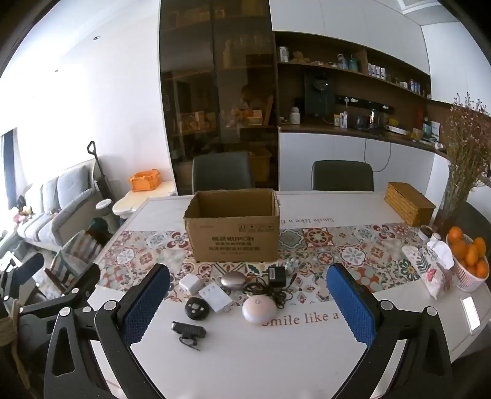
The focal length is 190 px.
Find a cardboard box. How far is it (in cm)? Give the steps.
Location: (229, 225)
Endpoints: (185, 225), (279, 225)
Apparent size = 279 - 185 = 94 px
Real size: about 22.9 cm
Depth = focal length * real size / apparent size = 190 * 22.9 / 94 = 46.3 cm
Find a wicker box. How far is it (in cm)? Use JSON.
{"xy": [408, 194], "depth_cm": 62.1}
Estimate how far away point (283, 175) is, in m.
1.313
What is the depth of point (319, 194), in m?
0.852
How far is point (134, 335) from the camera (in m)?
0.062
